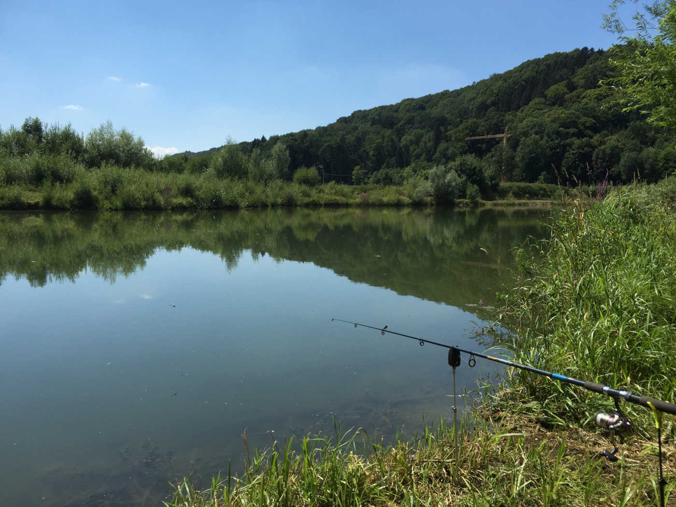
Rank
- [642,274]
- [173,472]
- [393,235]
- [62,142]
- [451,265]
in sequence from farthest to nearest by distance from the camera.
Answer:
[62,142], [393,235], [451,265], [642,274], [173,472]

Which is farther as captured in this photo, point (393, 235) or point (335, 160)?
point (335, 160)

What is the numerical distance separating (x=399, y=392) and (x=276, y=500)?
196 cm

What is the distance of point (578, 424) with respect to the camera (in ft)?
9.44

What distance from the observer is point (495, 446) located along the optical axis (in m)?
2.60

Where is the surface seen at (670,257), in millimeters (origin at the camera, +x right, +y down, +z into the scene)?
(3346, 36, 4418)

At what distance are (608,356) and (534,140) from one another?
59.2 m

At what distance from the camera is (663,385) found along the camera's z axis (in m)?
2.86

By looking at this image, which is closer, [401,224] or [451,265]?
[451,265]

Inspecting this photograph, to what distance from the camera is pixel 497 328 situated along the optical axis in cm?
562

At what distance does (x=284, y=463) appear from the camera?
7.22 ft

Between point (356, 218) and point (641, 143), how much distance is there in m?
32.9

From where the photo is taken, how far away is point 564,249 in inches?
217

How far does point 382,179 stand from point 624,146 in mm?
25349

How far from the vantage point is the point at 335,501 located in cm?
215

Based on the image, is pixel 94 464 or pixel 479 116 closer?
pixel 94 464

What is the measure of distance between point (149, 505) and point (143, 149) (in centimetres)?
3422

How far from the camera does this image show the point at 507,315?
610 centimetres

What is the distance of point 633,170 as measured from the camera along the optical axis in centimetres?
3972

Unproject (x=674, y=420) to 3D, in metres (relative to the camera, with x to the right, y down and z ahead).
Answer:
(1.89, 0.94, 2.47)

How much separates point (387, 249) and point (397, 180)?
41697mm

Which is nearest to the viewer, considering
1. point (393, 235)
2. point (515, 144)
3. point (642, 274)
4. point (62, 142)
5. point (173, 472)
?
point (173, 472)

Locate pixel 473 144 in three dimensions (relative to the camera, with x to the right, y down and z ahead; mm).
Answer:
(21909, -17691, 71000)
